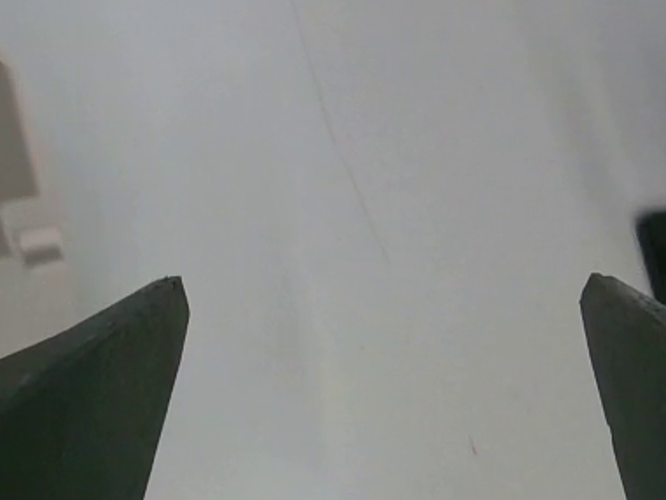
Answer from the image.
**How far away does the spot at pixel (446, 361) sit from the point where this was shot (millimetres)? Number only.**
382

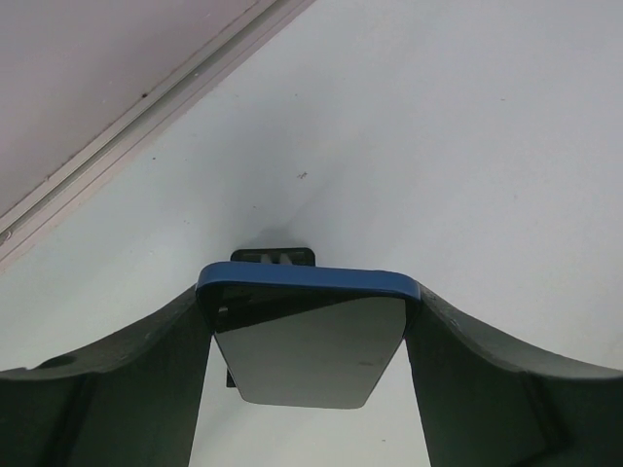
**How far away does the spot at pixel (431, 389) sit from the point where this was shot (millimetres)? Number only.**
112

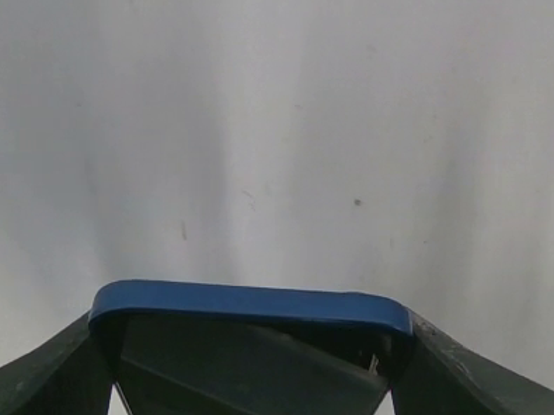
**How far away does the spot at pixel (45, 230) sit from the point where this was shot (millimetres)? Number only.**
264

